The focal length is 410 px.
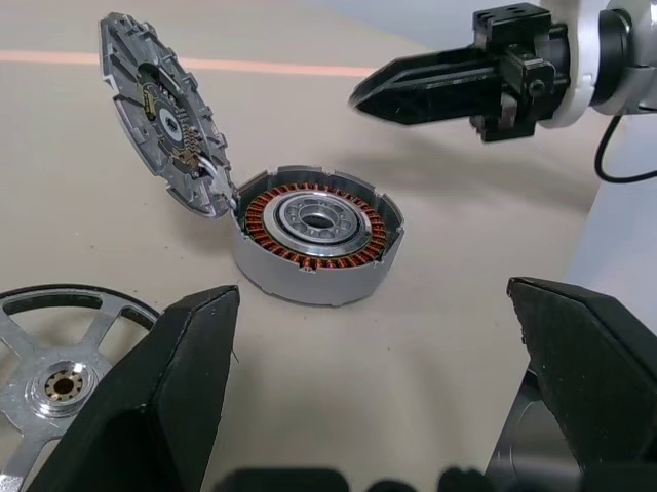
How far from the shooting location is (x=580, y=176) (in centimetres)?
35.3

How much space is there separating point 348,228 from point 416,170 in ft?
0.421

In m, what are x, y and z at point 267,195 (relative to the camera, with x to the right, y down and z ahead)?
(-0.030, -0.026, 0.196)

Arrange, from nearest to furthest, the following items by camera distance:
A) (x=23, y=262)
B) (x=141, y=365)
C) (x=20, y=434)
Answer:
(x=141, y=365) < (x=20, y=434) < (x=23, y=262)

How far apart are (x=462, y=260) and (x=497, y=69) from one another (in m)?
0.104

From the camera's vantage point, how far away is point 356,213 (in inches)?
7.87

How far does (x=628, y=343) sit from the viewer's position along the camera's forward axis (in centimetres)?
6.6

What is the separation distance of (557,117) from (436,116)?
66 mm

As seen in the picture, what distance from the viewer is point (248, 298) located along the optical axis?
18.3 centimetres

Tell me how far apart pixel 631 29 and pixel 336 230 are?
0.176m

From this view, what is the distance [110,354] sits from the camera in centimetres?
14.1

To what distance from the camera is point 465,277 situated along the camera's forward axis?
0.749 ft

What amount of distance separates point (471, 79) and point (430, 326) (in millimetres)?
122

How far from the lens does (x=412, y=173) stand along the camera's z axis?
294 millimetres

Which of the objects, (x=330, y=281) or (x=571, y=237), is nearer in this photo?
(x=330, y=281)

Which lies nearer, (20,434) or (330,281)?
(20,434)

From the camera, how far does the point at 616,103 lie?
0.216 m

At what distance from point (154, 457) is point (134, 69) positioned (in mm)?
128

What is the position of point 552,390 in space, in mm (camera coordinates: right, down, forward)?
(47, 30, 85)

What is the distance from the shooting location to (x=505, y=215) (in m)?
0.283

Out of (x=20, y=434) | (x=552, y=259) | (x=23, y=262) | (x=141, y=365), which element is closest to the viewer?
(x=141, y=365)

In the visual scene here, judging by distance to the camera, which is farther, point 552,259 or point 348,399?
point 552,259

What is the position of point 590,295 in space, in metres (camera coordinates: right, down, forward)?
(0.052, 0.009, 0.080)
